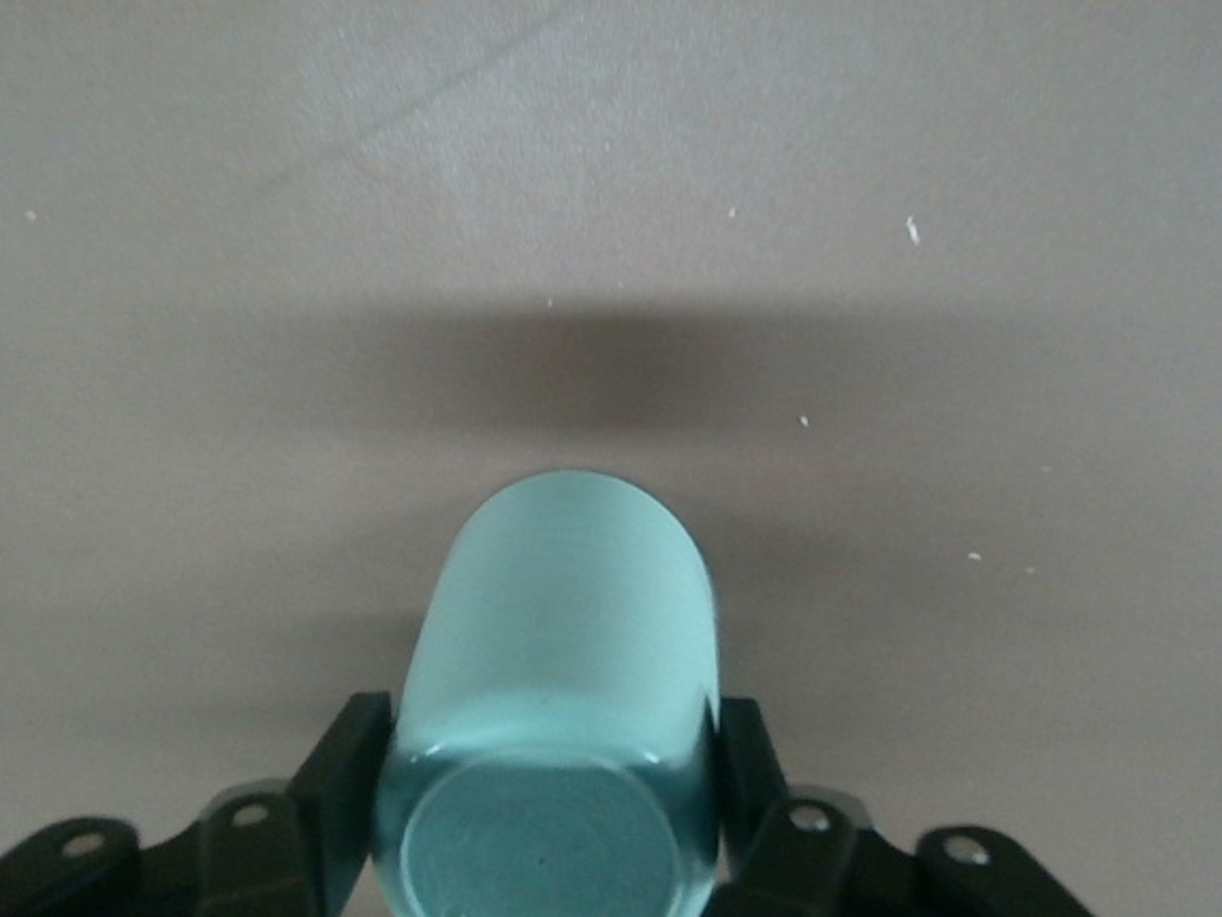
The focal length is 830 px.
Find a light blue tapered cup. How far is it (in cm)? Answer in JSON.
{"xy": [550, 819], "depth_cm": 12.3}
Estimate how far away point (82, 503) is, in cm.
20.0
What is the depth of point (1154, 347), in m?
0.19
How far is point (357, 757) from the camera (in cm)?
13.6
